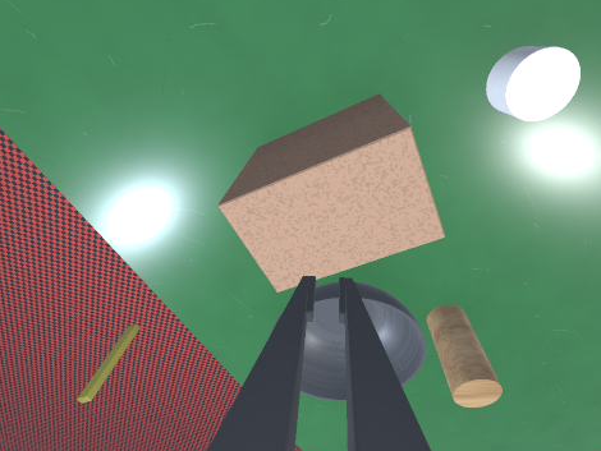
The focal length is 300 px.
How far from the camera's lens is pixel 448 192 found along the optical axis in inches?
9.67

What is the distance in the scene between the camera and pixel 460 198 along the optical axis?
0.25 m

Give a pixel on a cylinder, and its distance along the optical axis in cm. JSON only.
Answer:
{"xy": [533, 82], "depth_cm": 16.9}

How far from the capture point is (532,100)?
0.17m

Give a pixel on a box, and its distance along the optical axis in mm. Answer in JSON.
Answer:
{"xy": [334, 196], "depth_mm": 149}

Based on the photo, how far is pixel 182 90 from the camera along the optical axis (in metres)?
0.22

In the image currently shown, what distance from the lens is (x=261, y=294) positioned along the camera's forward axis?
329 mm

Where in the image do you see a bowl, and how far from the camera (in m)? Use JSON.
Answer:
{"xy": [330, 340], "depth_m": 0.350}

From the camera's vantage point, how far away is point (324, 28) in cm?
19.0

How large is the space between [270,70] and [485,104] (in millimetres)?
160

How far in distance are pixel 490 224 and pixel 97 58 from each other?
0.34 m

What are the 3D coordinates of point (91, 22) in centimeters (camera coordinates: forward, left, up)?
(20.5, 13.9, 13.9)

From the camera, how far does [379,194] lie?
0.15 metres

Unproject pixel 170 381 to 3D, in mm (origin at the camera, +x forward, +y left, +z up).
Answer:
(1946, 728, -888)

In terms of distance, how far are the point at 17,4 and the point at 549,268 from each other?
1.564 ft

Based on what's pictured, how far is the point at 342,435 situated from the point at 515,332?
0.956ft

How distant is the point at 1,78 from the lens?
9.17 inches
